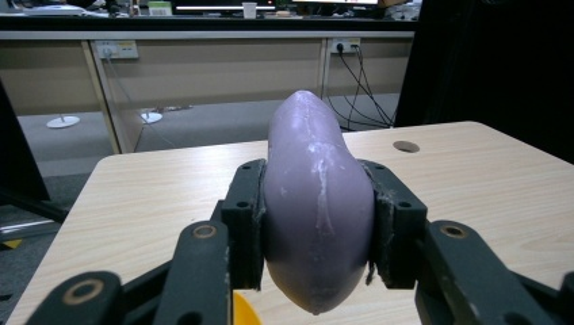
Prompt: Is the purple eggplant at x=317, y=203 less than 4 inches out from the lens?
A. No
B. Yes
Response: B

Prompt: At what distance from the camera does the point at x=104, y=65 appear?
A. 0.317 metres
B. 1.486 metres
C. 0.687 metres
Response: B

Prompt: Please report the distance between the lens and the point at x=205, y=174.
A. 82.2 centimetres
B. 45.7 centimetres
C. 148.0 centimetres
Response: B

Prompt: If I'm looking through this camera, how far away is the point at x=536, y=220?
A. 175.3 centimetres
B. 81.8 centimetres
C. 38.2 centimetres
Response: C

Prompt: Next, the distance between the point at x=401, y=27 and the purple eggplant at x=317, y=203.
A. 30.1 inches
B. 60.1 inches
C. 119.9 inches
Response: B

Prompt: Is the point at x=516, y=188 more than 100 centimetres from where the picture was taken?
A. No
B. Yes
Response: A

